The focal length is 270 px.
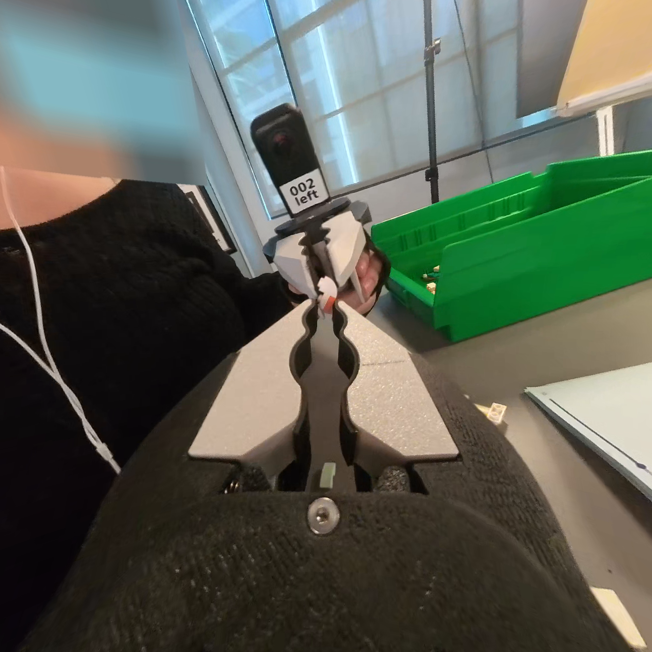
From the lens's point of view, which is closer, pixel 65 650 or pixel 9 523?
pixel 65 650

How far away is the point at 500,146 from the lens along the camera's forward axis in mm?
2306

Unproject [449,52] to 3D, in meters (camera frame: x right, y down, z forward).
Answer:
(0.964, -2.144, 2.141)

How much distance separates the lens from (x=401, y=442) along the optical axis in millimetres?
67

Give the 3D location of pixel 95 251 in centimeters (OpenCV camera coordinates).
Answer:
(-17.6, -5.7, 20.9)

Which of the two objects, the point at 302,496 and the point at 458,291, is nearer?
the point at 302,496

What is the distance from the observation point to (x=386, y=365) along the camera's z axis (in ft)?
0.298

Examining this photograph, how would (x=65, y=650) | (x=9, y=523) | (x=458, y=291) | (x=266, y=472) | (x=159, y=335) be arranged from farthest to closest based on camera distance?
(x=458, y=291)
(x=159, y=335)
(x=9, y=523)
(x=266, y=472)
(x=65, y=650)

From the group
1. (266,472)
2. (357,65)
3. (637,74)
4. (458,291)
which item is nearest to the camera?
(266,472)

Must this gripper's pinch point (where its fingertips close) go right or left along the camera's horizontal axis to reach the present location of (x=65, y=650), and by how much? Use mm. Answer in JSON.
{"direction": "left", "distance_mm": 35}

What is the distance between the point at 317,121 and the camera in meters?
2.629

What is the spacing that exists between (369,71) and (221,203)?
5.919 ft

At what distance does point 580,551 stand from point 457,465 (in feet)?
0.409

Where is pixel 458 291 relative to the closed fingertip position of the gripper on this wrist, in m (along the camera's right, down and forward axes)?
(0.118, -0.017, 0.088)

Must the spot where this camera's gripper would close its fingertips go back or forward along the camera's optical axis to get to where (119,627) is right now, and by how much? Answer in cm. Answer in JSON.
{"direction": "back", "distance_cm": 11.5}

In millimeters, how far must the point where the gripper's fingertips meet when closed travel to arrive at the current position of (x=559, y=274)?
236

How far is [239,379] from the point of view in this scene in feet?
0.280

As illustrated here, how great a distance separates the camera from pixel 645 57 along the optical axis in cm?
39.0

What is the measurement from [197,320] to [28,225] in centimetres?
12.5

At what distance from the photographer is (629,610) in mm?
105

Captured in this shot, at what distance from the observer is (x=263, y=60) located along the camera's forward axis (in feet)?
8.176

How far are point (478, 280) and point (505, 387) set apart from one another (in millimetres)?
91

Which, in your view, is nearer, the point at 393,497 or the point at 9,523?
the point at 393,497

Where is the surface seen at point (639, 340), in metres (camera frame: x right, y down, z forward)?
(0.242, 0.011, 0.212)

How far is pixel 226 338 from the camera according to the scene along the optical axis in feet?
0.952

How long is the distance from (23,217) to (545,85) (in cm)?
164.3

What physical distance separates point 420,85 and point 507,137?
2.758ft
